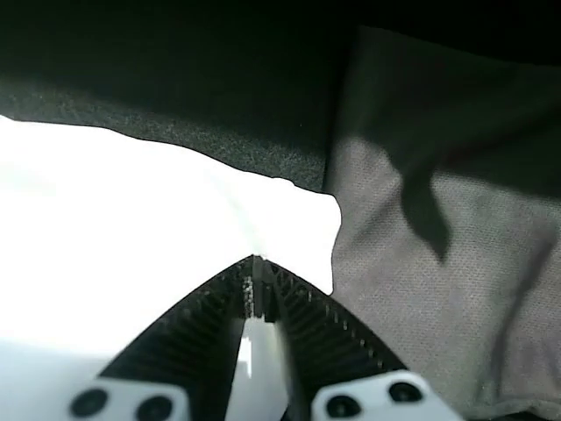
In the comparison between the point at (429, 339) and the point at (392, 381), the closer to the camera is the point at (392, 381).
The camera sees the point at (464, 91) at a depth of 198mm.
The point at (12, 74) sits 166mm from the camera.
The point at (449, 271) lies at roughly 184mm from the camera.
